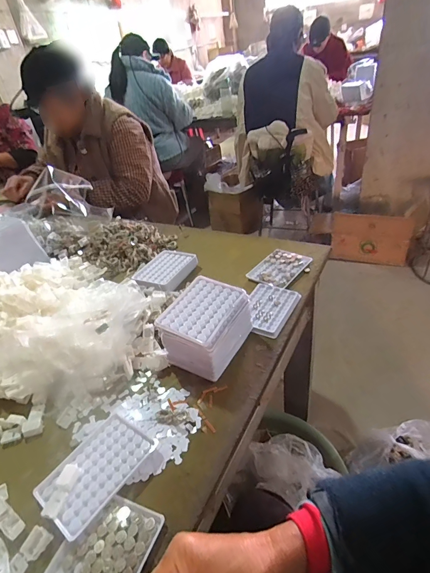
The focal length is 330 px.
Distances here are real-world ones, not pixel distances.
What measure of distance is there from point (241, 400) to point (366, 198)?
78.30 inches

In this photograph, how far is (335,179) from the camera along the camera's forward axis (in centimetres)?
227.5

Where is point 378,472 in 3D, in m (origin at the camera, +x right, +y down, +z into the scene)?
(0.158, 0.180, 0.323)

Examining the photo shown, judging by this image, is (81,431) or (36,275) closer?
(81,431)

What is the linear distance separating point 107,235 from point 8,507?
630mm

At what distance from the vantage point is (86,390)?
51.8 cm

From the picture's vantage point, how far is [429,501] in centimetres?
29.1

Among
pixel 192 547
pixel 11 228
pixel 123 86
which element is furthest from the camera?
pixel 123 86

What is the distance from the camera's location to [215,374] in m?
0.491

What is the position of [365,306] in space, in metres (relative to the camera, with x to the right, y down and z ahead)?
(0.756, 0.099, 1.670)

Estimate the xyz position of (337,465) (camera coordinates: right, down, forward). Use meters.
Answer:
(0.338, 0.494, 0.917)

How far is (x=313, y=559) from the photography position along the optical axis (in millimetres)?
273

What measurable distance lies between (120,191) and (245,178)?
3.432 feet

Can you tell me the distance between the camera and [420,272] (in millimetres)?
1806

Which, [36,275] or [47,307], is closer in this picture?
[47,307]

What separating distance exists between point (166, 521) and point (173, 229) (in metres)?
0.706

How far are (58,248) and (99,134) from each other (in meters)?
0.541

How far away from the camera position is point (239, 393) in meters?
0.488

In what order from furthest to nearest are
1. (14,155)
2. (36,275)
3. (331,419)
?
(14,155) → (331,419) → (36,275)

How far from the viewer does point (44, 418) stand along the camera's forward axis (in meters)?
0.496

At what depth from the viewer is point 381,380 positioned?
1297 mm

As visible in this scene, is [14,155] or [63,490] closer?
[63,490]

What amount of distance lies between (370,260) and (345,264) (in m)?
0.241
